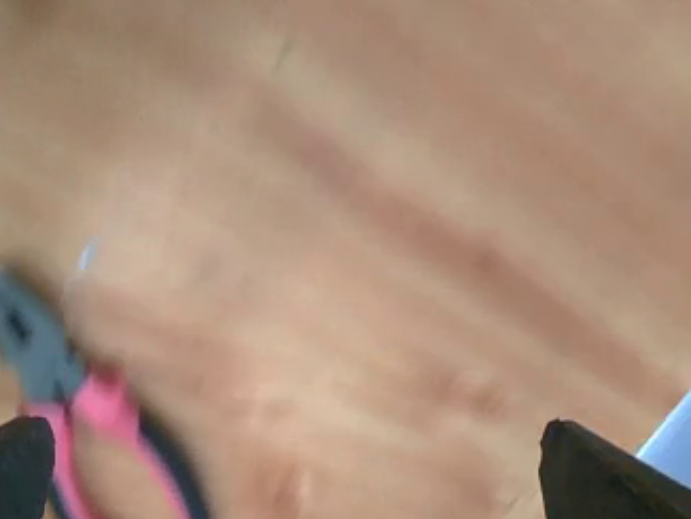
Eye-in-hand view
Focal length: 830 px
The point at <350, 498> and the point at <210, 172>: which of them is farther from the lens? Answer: The point at <350, 498>
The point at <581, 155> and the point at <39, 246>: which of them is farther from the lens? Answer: The point at <581, 155>
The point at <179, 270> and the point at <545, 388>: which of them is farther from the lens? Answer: The point at <545, 388>
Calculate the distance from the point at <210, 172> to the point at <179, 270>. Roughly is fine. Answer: Approx. 4 centimeters
